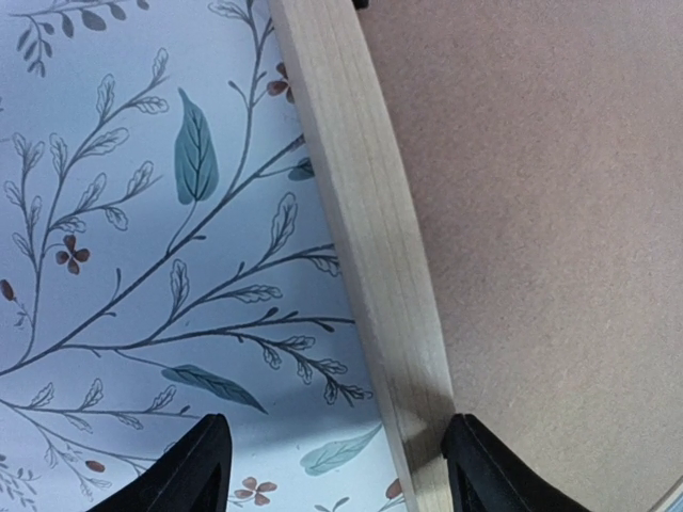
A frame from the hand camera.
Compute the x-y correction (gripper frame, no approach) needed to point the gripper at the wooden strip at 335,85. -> 0.1 cm left; 8.8 cm up.
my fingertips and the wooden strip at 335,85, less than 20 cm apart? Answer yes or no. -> Yes.
